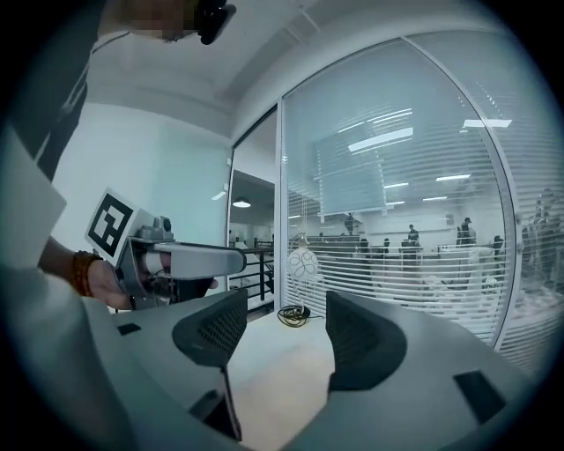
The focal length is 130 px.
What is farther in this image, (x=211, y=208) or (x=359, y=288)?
(x=211, y=208)

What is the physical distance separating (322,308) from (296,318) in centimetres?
14.6

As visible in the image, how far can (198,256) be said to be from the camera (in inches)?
4.46

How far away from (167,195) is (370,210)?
162.6cm

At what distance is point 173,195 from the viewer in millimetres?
1100

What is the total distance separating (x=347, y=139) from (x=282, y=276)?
83.5 cm

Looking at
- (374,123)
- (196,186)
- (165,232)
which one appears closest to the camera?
(165,232)

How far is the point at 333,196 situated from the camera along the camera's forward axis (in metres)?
0.621

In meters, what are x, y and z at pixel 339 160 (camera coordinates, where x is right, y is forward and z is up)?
(0.283, 0.594, 0.325)

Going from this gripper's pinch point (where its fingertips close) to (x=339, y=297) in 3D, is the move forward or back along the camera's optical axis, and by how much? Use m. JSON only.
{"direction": "back", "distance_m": 0.029}

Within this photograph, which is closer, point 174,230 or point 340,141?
point 340,141

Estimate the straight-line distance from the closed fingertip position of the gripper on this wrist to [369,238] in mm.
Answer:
538

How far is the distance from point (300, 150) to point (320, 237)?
21.48 inches

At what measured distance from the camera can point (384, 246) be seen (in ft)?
1.481

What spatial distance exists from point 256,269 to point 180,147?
1.987 m

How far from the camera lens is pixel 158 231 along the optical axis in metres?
0.134

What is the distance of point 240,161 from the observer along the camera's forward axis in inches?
71.47

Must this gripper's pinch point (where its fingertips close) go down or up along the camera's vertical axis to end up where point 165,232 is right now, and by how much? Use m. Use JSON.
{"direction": "up", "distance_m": 0.045}

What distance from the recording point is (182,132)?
1.134m

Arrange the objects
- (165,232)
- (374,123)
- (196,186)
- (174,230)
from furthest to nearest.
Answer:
(196,186)
(174,230)
(374,123)
(165,232)

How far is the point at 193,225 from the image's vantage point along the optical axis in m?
1.233

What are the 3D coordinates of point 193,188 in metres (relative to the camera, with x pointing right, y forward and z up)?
(-0.956, 1.245, 0.408)

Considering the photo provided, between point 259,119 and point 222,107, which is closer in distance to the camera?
point 259,119

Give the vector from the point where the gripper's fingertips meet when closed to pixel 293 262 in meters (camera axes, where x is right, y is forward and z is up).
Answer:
(0.047, 0.400, -0.091)

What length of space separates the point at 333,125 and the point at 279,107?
2.057ft

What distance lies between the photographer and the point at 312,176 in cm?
70.6

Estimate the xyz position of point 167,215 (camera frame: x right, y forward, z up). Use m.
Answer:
(-1.117, 1.059, 0.104)
